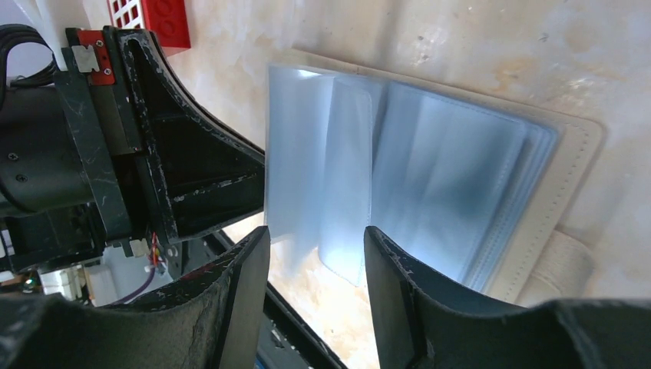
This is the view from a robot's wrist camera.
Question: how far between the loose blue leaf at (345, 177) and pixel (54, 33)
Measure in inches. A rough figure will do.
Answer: 5 inches

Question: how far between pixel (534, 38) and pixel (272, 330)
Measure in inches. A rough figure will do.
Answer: 11 inches

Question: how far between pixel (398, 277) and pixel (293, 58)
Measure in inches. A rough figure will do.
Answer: 6 inches

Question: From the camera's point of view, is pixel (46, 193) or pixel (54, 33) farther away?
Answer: pixel (46, 193)

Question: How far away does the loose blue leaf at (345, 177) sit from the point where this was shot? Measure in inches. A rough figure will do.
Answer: 6 inches

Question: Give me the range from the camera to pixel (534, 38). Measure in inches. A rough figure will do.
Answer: 5 inches

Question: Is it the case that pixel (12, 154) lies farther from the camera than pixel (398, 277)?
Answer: yes

